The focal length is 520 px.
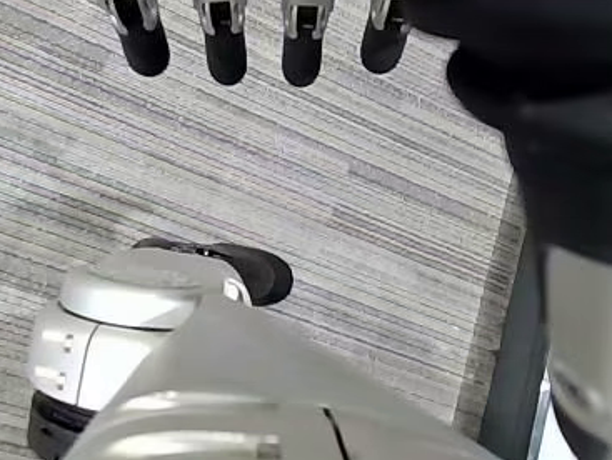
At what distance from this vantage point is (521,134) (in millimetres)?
61

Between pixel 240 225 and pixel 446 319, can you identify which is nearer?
pixel 240 225

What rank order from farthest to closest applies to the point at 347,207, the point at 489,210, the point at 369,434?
the point at 489,210 → the point at 347,207 → the point at 369,434

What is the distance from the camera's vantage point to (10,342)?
555 mm

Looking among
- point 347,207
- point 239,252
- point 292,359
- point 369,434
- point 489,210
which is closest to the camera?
point 369,434

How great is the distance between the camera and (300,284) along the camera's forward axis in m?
0.654

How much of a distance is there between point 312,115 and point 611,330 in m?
0.613

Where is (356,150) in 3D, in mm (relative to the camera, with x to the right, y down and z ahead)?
(65, -105, 683)

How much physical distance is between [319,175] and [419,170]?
0.474 ft

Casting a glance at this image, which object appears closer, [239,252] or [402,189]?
[239,252]

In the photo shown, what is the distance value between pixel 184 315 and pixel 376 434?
186 mm

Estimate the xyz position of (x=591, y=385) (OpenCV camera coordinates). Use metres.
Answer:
(0.045, 0.025, 0.087)

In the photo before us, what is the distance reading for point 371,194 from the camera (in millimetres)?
687

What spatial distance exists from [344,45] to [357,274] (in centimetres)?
30.3

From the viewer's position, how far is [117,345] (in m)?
0.267

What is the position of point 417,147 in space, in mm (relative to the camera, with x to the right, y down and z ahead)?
(152, -114, 711)

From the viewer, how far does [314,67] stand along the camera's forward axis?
178mm

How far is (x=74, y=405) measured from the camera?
270mm

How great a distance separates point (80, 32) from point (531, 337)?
0.632 meters

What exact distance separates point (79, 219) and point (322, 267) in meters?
0.291

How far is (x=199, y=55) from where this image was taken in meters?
0.624

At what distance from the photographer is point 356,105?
68.6cm

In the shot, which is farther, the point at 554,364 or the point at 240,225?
the point at 240,225
